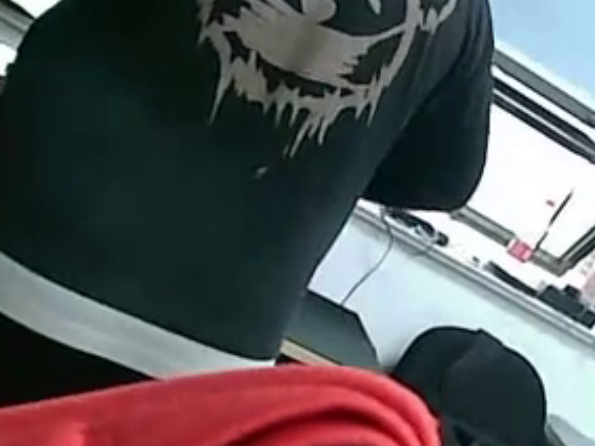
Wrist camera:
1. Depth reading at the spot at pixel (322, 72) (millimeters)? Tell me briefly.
848 mm, roughly.
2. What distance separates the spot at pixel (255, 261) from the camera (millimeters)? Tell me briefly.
Approximately 876 mm.
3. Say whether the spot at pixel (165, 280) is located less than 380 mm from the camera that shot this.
No.
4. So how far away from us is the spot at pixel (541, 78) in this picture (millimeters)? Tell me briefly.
2476 mm from the camera.
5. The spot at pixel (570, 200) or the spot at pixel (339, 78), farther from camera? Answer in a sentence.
The spot at pixel (570, 200) sits farther back.
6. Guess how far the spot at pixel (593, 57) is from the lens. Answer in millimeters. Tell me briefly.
Somewhere near 2456 mm.
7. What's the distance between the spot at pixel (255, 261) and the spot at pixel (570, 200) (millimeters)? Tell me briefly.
About 1840 mm apart.
